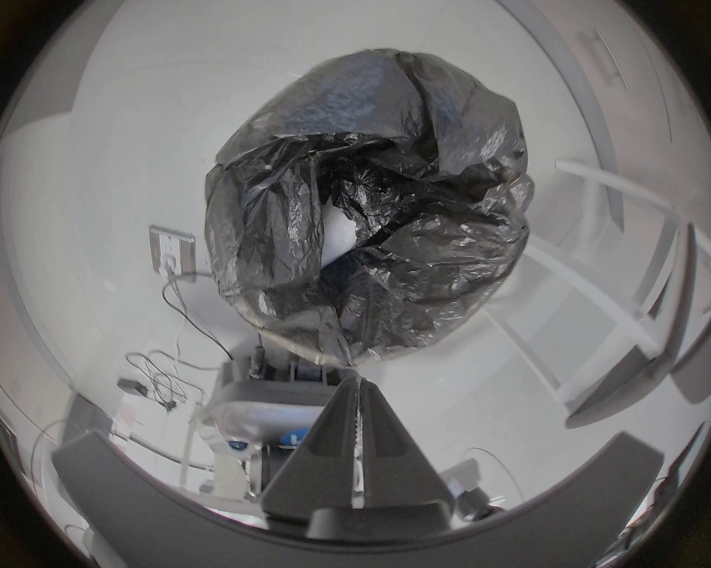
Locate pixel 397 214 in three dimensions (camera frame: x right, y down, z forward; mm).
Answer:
(45, -76, 198)

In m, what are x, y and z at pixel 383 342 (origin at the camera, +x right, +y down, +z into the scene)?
(0.027, 0.057, 0.183)

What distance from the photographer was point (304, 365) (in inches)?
14.95

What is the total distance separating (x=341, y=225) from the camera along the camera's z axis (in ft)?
0.80

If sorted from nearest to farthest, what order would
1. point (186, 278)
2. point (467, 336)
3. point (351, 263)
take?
point (351, 263), point (186, 278), point (467, 336)

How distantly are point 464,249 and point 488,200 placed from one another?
0.05 m

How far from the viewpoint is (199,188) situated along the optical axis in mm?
252

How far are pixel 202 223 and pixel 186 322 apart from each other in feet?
0.97

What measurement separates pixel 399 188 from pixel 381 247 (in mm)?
71

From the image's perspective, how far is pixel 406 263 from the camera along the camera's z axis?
202mm

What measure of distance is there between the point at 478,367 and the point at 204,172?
130.8 centimetres

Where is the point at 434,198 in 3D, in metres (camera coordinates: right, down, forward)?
(0.072, -0.080, 0.160)

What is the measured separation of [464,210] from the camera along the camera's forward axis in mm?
139

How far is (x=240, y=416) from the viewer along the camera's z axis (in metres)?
0.27

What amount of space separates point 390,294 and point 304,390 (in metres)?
0.27

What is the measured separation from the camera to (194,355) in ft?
1.55

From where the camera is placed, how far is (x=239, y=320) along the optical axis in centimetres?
43.2

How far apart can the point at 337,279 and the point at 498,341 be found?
3.080 feet

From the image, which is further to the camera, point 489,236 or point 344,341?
point 344,341

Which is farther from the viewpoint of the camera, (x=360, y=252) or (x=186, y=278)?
(x=186, y=278)

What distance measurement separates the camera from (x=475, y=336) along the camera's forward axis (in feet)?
2.25

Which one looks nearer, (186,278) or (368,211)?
(368,211)

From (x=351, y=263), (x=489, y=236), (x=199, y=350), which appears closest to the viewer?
(x=489, y=236)
